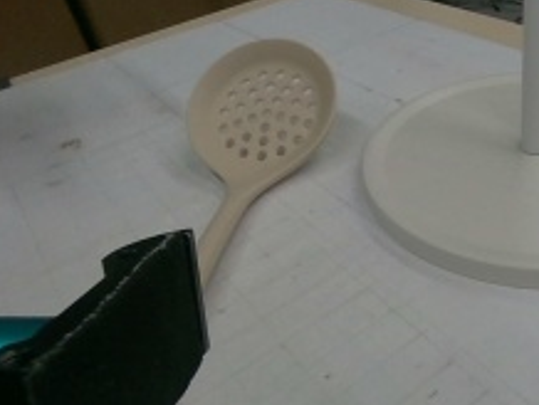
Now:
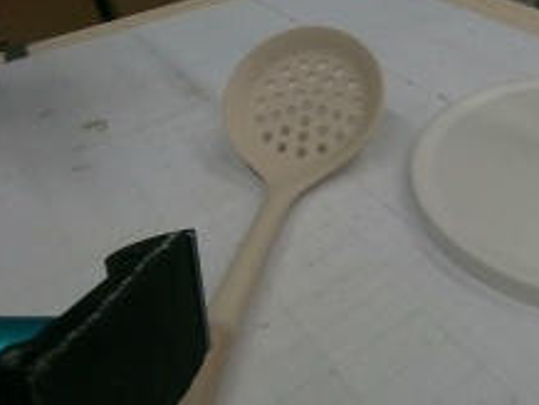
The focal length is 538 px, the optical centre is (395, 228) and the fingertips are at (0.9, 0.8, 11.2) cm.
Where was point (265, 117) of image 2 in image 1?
[227, 125]
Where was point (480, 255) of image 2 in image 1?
[423, 235]
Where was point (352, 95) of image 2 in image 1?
[308, 100]
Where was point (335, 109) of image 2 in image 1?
[292, 115]
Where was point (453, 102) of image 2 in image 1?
[406, 103]
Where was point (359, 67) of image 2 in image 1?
[314, 74]
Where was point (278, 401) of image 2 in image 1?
[231, 375]
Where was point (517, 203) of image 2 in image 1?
[461, 188]
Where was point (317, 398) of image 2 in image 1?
[267, 371]
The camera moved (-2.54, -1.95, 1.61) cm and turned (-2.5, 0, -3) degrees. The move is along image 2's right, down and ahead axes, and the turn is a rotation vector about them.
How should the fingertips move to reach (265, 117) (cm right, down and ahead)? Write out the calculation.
In image 1: (227, 125)
Lens distortion: small
With the camera's turn undone = (227, 125) rotated by (2.5, 0, 3) degrees = (232, 92)
Shift in x = 232 − 265 = -33 px
Pixels from centre = 232 − 395 = -163 px
Depth = (focal length × move right − pixels from centre × move ahead) ÷ shift = (538 × (-2.54) − (-163) × 1.61) ÷ (-33) = (-1366.52 − (-262.43)) ÷ (-33) = -1104.09 ÷ (-33) = 33.5 cm
Right of the camera = (x − centre x) × depth ÷ focal length = (265 − 395) × 33.5 ÷ 538 = -8.1 cm
Down from the camera = (y − centre y) × depth ÷ focal length = (117 − 228) × 33.5 ÷ 538 = -6.9 cm
From the fingertips = (right, down, depth) − fingertips = (-8.1, -6.9, 33.5) − (0.9, 0.8, 11.2) = (-9.0, -7.7, 22.3) cm
Would closing now pinch that exact spot? no
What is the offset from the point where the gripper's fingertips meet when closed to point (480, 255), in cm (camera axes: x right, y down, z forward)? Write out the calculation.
In image 1: (423, 235)
Lens distortion: small
With the camera's turn undone = (423, 235) rotated by (2.5, 0, 3) degrees = (423, 213)
Shift in x = 423 − 480 = -57 px
Pixels from centre = 423 − 395 = 28 px
Depth = (focal length × move right − pixels from centre × move ahead) ÷ shift = (538 × (-2.54) − 28 × 1.61) ÷ (-57) = (-1366.52 − 45.08) ÷ (-57) = -1411.6 ÷ (-57) = 24.8 cm
Right of the camera = (x − centre x) × depth ÷ focal length = (480 − 395) × 24.8 ÷ 538 = 3.9 cm
Down from the camera = (y − centre y) × depth ÷ focal length = (255 − 228) × 24.8 ÷ 538 = 1.2 cm
From the fingertips = (right, down, depth) − fingertips = (3.9, 1.2, 24.8) − (0.9, 0.8, 11.2) = (3.0, 0.4, 13.6) cm
Would closing now pinch that exact spot? no
